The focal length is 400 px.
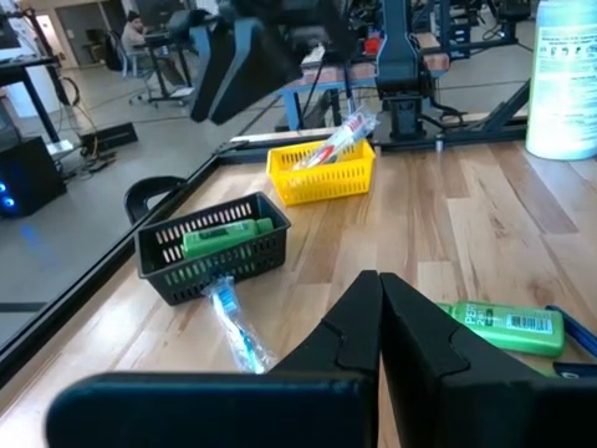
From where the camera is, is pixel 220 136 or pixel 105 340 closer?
pixel 105 340

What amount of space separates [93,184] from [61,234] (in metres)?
0.88

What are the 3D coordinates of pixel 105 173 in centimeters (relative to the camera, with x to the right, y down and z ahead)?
(-173.3, -45.5, 382.7)

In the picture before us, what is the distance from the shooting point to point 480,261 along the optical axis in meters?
0.40

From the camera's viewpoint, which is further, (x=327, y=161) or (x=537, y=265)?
(x=327, y=161)

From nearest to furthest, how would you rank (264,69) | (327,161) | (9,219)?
(264,69), (327,161), (9,219)

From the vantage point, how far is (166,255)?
497mm

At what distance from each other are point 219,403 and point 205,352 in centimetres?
35.3

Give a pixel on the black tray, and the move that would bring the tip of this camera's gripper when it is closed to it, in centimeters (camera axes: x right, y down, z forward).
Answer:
(215,249), offset (-11.0, 0.8, 34.1)

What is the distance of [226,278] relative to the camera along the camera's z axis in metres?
0.43

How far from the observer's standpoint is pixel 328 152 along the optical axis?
0.61 m

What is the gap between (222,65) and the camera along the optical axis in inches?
13.45

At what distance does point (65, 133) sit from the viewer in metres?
4.21

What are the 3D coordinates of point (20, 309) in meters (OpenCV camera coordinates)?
(-1.356, 0.419, 2.109)

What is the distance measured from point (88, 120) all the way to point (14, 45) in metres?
1.11

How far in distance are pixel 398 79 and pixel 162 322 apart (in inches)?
19.90

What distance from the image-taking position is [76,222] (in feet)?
9.71

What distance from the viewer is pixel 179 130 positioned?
4724 millimetres
